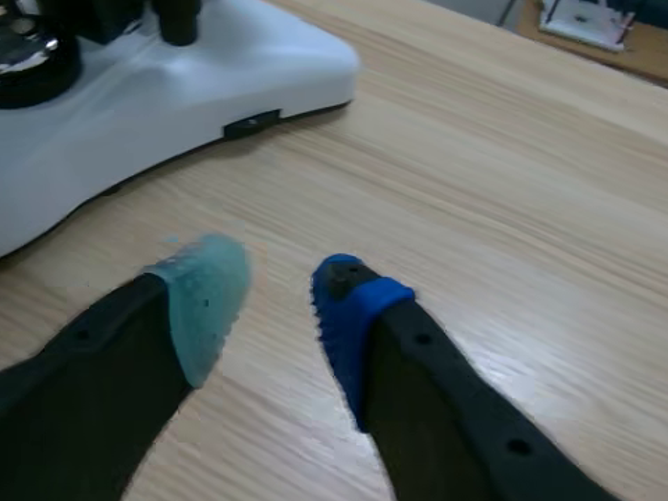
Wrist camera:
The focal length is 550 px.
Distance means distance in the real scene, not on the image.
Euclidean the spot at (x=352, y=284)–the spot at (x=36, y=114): 0.232 m
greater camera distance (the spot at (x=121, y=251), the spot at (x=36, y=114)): the spot at (x=121, y=251)
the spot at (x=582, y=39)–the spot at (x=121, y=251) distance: 1.062 m
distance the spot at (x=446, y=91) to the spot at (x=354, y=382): 0.379 m
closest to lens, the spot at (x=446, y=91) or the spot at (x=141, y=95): the spot at (x=141, y=95)
